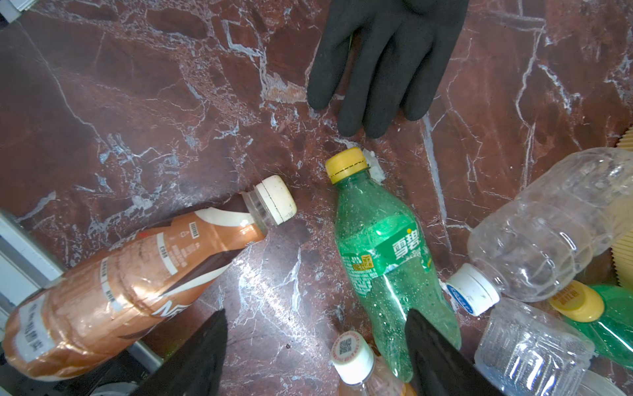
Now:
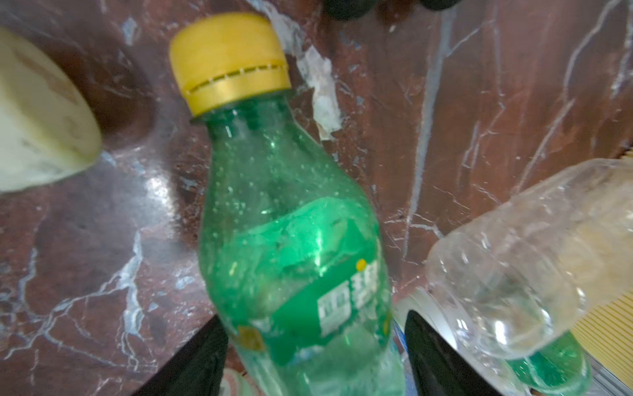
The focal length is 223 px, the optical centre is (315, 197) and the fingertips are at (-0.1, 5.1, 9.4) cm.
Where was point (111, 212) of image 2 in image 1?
[289, 239]
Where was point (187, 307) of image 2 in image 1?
[321, 293]
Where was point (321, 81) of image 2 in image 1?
[371, 160]
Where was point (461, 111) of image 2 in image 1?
[453, 152]
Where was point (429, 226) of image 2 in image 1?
[461, 225]
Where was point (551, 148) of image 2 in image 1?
[537, 155]
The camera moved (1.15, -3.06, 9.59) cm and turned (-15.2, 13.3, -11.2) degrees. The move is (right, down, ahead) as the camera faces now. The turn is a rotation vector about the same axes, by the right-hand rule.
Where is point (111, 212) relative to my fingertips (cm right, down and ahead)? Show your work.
Same point in image 1: (289, 239)
Lens distortion: small
With the camera's turn undone = (289, 239) rotated by (15.2, -13.3, 11.2) degrees = (232, 169)
Disparity in x = 232 - 111 = 121 px
Pixels from centre = 232 - 315 = -83 px
Depth = (focal length * move right - pixels from centre * move ahead) / disparity = (223 * 1.15 - (-83) * 9.59) / 121 = (256.45 - (-795.97)) / 121 = 1052.42 / 121 = 8.7 cm
Right of the camera = (x - centre x) * depth / focal length = (111 - 315) * 8.7 / 223 = -8.0 cm
Down from the camera = (y - centre y) * depth / focal length = (212 - 197) * 8.7 / 223 = 0.6 cm
Offset = (right, down, depth) - fingertips = (-8.0, 0.6, 8.7) - (-0.1, 5.1, 9.4) = (-7.9, -4.5, -0.7) cm
Between the fingers? no
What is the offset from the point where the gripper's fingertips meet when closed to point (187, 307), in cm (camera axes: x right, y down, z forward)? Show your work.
Same point in image 1: (321, 293)
Lens distortion: small
With the camera's turn undone = (321, 293) rotated by (15.2, -13.3, 11.2) degrees = (258, 225)
Disparity in y = 225 - 307 = -82 px
Pixels from centre = 225 - 197 = 28 px
Depth = (focal length * move down - pixels from centre * move ahead) / disparity = (223 * (-3.06) - 28 * 9.59) / (-82) = (-682.38 - 268.52) / (-82) = -950.9 / (-82) = 11.6 cm
Right of the camera ≈ -6.7 cm
Down from the camera ≈ 5.4 cm
Offset = (right, down, depth) - fingertips = (-6.7, 5.4, 11.6) - (-0.1, 5.1, 9.4) = (-6.6, 0.3, 2.2) cm
Between the fingers? no
